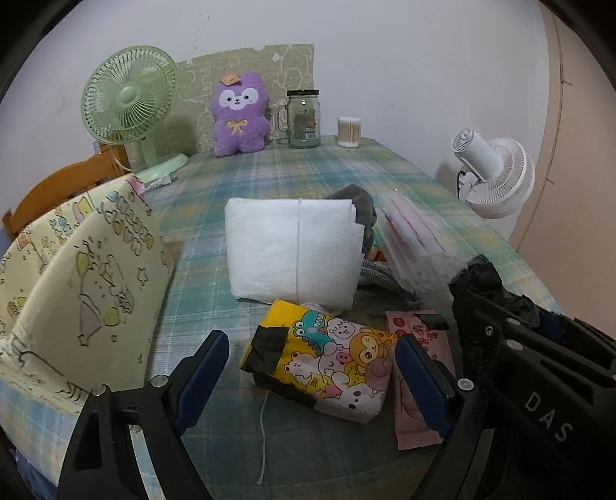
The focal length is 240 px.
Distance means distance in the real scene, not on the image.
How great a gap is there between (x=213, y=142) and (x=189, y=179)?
0.786ft

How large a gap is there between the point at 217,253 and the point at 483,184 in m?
0.715

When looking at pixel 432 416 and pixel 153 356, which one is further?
pixel 153 356

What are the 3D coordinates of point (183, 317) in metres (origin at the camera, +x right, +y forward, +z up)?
(-0.096, 0.158, -0.037)

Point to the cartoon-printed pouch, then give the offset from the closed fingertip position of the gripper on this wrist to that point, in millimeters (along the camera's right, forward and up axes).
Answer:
(327, 362), offset (9, -20, -11)

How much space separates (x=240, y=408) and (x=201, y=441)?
3.2 centimetres

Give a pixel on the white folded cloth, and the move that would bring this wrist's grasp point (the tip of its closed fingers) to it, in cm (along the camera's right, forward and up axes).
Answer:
[295,250], offset (-0.9, 0.8, 4.6)

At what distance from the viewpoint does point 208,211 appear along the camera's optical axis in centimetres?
27.7

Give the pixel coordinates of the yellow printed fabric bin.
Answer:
(77,277)

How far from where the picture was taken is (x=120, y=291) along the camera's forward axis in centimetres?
10.8

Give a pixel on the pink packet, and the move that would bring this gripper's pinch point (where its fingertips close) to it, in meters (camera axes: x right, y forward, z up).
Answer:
[409,420], offset (0.051, -0.033, -0.044)

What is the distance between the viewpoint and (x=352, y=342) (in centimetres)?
11.8

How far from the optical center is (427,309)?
153 mm

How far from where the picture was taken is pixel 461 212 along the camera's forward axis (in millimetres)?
272

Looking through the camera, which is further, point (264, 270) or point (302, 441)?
point (264, 270)

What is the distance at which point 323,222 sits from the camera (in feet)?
0.433

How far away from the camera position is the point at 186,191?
1.099 ft

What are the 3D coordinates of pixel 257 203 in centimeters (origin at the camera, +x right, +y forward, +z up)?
(-3.3, 14.2, 4.1)

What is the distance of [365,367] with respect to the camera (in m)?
0.108

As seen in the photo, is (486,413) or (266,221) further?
(266,221)

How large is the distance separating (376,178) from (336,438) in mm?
349
